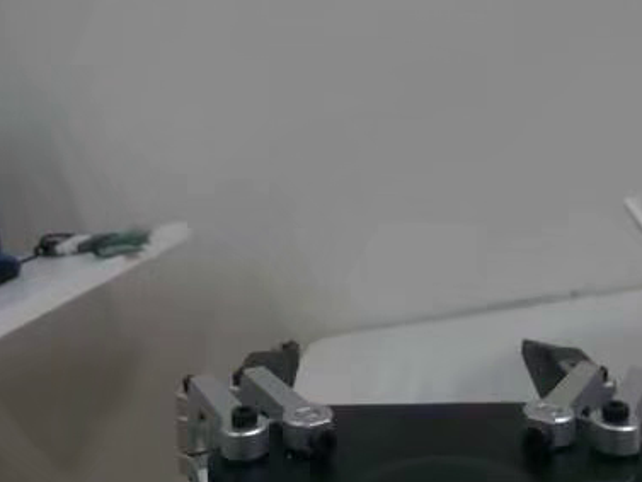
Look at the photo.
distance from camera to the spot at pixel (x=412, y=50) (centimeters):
65.1
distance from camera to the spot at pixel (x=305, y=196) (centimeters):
74.5
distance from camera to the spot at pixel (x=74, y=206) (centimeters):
84.7
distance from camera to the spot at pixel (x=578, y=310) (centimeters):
64.5
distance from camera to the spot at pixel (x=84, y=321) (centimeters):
90.4
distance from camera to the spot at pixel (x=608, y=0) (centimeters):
57.4
